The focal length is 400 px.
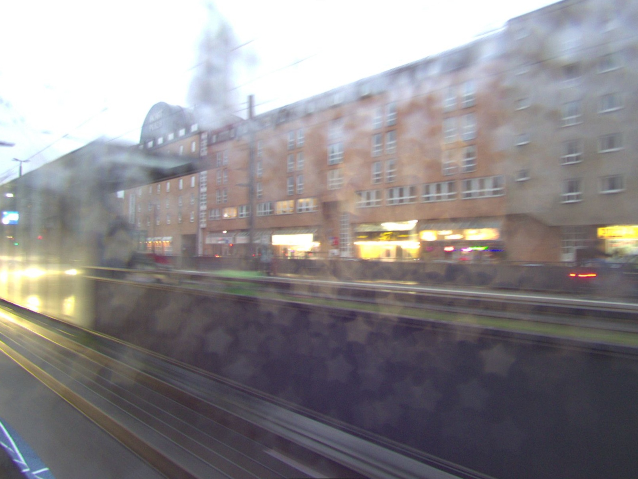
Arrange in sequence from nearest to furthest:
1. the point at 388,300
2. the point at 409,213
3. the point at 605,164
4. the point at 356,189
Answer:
the point at 388,300
the point at 605,164
the point at 409,213
the point at 356,189

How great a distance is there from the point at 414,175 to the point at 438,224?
16.3ft

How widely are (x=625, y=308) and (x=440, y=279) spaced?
563cm

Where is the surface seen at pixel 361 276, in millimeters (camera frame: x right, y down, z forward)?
(1789, 1513, 16595)

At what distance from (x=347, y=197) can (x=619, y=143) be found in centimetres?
2340

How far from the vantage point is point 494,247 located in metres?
33.1

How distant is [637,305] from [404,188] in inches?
1164

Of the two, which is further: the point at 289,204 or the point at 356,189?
the point at 289,204

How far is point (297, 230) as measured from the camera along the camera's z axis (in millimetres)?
49272

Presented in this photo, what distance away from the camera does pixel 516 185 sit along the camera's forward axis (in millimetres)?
30542

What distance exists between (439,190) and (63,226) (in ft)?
120

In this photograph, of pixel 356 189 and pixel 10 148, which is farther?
pixel 356 189

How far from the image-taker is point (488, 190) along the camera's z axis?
108 feet

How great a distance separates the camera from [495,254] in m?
38.9

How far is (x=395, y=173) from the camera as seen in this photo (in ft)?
135

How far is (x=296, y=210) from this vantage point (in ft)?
157

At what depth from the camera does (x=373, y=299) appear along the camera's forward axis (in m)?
12.7

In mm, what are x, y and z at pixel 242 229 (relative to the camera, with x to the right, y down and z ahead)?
(-10549, -1390, 55064)

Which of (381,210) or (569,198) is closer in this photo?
(569,198)

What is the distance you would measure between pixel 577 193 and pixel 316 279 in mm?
21821

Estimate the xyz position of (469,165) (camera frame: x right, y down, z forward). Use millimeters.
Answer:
(13696, -6551, 35856)

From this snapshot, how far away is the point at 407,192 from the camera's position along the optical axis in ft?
125

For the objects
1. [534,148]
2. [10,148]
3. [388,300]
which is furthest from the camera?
[534,148]
